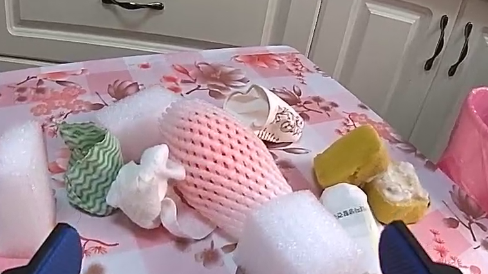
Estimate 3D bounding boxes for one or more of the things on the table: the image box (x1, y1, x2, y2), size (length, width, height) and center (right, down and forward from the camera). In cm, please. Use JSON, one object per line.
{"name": "white crumpled tissue", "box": [106, 144, 214, 240], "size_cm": [7.3, 3.1, 6.4], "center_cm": [-6.0, 4.7, 28.3]}
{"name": "crushed paper cup", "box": [59, 122, 123, 217], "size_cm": [4.6, 2.1, 7.5], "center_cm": [-11.5, 2.9, 28.3]}

